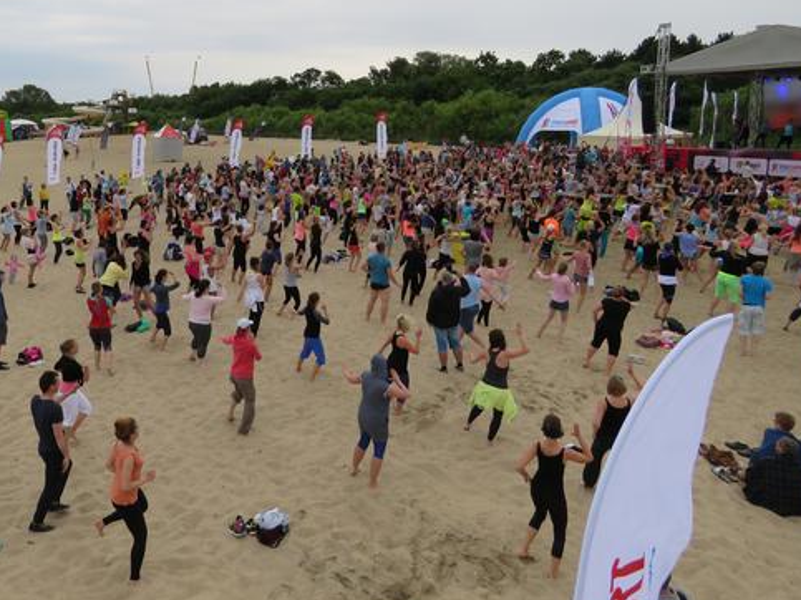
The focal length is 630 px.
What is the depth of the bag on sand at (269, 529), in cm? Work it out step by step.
Edge pixels: (272, 507), (272, 547)
Real size ≈ 34.1 cm
Apparent size = 547 − 507 = 40 px
Distance = focal length × real size / apparent size = 630 × 34.1 / 40 = 537.1 cm
